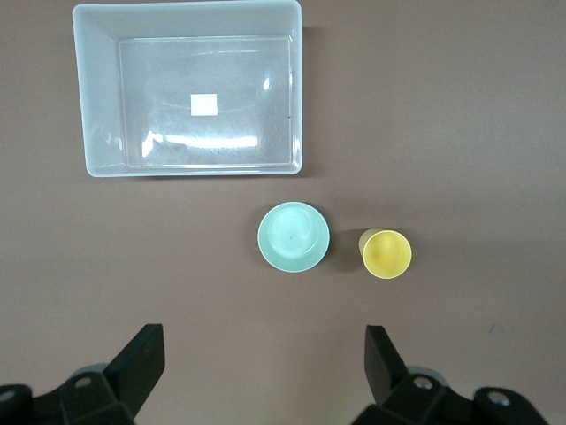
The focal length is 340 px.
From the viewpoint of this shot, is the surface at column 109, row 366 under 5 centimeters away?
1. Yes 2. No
2. No
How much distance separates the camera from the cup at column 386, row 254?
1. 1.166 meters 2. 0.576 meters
2. 0.576 meters
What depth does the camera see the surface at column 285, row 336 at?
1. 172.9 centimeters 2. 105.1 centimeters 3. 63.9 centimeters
3. 63.9 centimeters
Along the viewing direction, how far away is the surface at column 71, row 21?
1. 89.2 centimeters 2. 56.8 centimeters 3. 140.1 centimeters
2. 56.8 centimeters
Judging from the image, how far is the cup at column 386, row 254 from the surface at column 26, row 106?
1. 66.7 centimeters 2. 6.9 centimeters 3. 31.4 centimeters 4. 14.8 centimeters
1. 66.7 centimeters
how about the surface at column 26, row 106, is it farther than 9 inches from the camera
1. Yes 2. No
1. Yes
